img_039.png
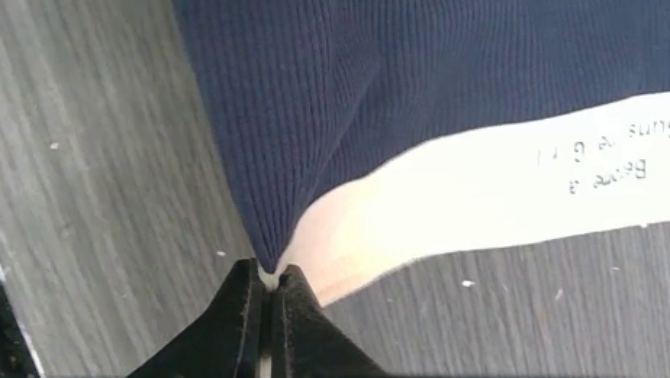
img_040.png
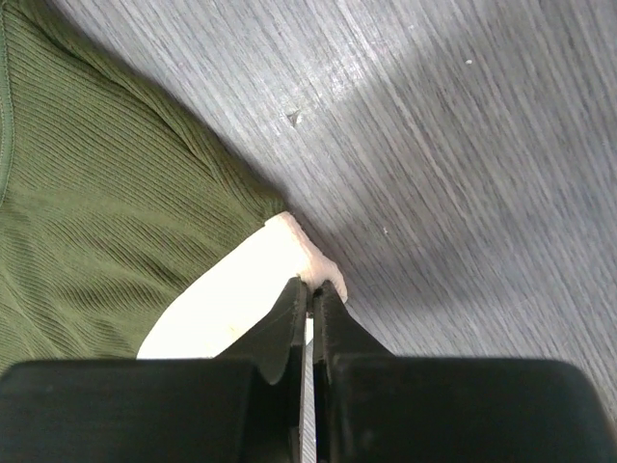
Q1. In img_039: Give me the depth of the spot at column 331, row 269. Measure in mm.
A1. The camera is 178 millimeters from the spot at column 331, row 269.

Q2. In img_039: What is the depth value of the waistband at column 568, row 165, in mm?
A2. It's 196 millimeters away.

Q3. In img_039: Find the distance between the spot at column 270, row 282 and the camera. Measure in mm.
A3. Looks like 130 millimeters.

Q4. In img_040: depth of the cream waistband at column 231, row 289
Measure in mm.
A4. The camera is 157 millimeters from the cream waistband at column 231, row 289.

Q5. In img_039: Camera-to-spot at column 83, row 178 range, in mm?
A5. Depth: 160 millimeters.

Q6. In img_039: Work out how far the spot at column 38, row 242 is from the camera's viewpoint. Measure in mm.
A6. Roughly 159 millimeters.

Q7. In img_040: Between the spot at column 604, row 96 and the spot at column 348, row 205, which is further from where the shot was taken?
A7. The spot at column 348, row 205 is further away.

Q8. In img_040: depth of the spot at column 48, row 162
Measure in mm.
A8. I'd say 153 millimeters.

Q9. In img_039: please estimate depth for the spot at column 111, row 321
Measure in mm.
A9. 168 millimeters.

